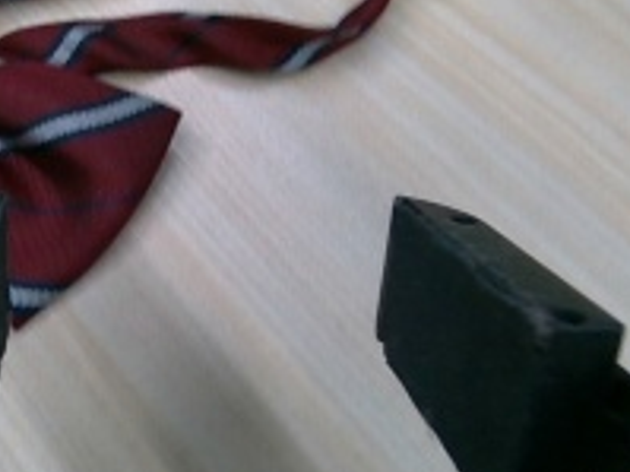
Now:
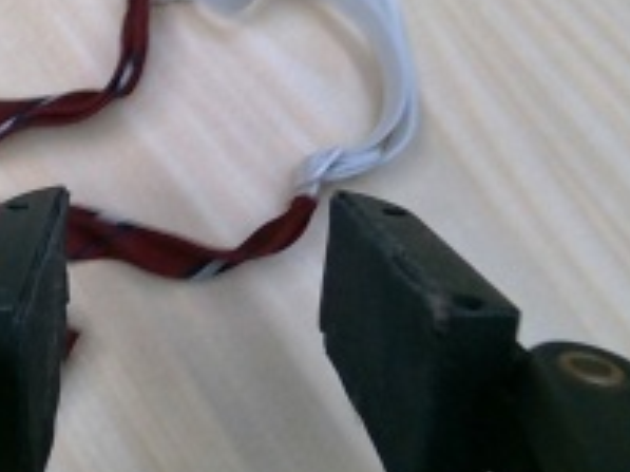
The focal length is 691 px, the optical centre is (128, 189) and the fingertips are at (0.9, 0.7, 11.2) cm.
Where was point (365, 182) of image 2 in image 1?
out of view
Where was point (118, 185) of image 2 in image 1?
[197, 4]
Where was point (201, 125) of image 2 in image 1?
out of view
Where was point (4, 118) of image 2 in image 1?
out of view
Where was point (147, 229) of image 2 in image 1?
[239, 18]
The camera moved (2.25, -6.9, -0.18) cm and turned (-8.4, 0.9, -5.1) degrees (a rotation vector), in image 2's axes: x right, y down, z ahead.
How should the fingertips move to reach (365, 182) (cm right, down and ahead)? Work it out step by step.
Same point in image 1: out of view, so can't triangulate
Estimated depth ≈ 17.0 cm
Right of the camera = (x − centre x) × depth ÷ focal length = (365 − 128) × 17.0 ÷ 691 = 5.8 cm
Down from the camera = (y − centre y) × depth ÷ focal length = (182 − 189) × 17.0 ÷ 691 = -0.2 cm
From the fingertips = (right, down, depth) − fingertips = (5.8, -0.2, 17.0) − (0.9, 0.7, 11.2) = (4.9, -0.9, 5.8) cm
If I closed now, would that point be between the fingertips? no
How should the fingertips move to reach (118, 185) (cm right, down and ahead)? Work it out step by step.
Same point in image 1: (197, 4)
Lens distortion: small
With the camera's turn undone = (197, 4) rotated by (8.4, -0.9, 5.1) degrees = (211, -102)
Shift in y = -102 − 185 = -287 px
Pixels from centre = -102 − 189 = -291 px
Depth = (focal length × move down − pixels from centre × move ahead) ÷ shift = (691 × (-6.9) − (-291) × (-0.18)) ÷ (-287) = (-4767.9 − 52.38) ÷ (-287) = -4820.28 ÷ (-287) = 16.8 cm
Right of the camera = (x − centre x) × depth ÷ focal length = (118 − 128) × 16.8 ÷ 691 = -0.2 cm
Down from the camera = (y − centre y) × depth ÷ focal length = (185 − 189) × 16.8 ÷ 691 = -0.1 cm
From the fingertips = (right, down, depth) − fingertips = (-0.2, -0.1, 16.8) − (0.9, 0.7, 11.2) = (-1.1, -0.8, 5.6) cm
If I closed now, would that point be between the fingertips? no
